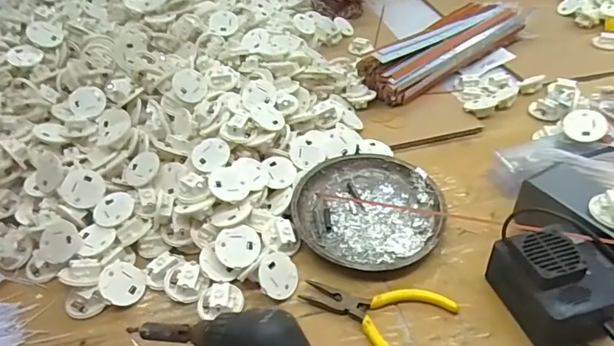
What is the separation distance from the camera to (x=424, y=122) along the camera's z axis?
0.561m

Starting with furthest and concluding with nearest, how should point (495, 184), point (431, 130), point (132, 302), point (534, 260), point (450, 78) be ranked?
point (450, 78) > point (431, 130) > point (495, 184) > point (132, 302) > point (534, 260)

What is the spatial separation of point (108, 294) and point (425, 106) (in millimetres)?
424

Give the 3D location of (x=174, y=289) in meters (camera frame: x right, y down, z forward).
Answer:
(-0.115, 0.100, 0.392)

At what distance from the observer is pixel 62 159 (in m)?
0.467

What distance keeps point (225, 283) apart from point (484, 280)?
0.725 feet

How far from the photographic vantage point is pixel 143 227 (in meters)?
0.439

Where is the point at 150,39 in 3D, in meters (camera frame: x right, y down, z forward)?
(-0.187, -0.160, 0.545)

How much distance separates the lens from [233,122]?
1.521 ft

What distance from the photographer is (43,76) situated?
52.7 centimetres

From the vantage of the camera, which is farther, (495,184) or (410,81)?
(410,81)

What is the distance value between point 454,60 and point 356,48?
0.161 m

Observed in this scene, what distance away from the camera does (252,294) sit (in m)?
0.394

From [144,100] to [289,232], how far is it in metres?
0.239

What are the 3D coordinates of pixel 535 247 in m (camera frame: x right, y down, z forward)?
(0.171, 0.056, 0.339)

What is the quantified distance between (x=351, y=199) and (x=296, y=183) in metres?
0.059

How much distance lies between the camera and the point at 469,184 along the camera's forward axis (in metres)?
0.479

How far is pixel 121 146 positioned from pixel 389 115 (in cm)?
32.1

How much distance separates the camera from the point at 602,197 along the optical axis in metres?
0.363

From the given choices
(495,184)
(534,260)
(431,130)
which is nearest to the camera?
(534,260)

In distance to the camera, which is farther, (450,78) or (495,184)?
(450,78)

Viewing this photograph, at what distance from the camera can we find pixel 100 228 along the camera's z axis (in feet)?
1.404

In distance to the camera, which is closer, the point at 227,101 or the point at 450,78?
the point at 227,101
